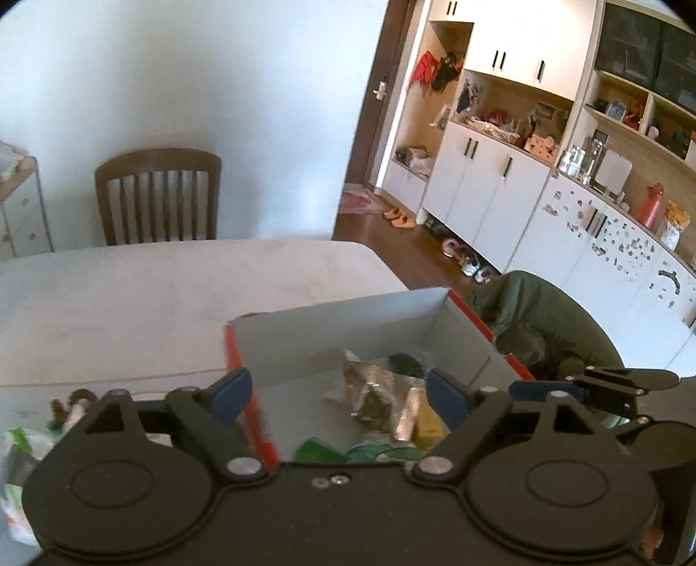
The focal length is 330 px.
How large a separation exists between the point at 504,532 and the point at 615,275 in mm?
1892

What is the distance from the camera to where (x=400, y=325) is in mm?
409

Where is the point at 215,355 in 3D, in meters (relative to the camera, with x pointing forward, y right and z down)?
(0.380, -0.159, 0.073)

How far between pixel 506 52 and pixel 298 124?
1687 mm

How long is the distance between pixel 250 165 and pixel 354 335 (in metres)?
1.016

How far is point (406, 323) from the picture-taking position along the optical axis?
41.4cm

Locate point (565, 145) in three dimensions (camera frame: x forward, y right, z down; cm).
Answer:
(141.6, 131.0, -88.9)

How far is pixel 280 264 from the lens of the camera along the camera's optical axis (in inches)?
22.04

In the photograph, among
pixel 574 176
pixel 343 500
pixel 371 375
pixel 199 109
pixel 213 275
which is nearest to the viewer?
pixel 343 500

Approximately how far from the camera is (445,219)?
242.3 centimetres

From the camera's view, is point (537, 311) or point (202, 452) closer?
point (202, 452)

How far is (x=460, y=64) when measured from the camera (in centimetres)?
210.4

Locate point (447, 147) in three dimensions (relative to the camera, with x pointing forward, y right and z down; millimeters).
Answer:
(2262, 826, -1170)

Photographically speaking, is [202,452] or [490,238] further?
[490,238]

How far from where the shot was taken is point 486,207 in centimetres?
203.7

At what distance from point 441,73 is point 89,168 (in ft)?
9.442

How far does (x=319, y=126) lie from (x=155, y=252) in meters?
0.908

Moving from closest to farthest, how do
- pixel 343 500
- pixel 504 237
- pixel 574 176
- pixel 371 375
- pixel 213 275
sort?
pixel 343 500 < pixel 371 375 < pixel 213 275 < pixel 574 176 < pixel 504 237

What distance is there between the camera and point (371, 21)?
35.62 inches

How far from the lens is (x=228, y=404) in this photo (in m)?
0.112

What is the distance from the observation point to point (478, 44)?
1687 millimetres

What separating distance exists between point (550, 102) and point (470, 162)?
2.604ft

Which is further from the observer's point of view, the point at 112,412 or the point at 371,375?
the point at 371,375
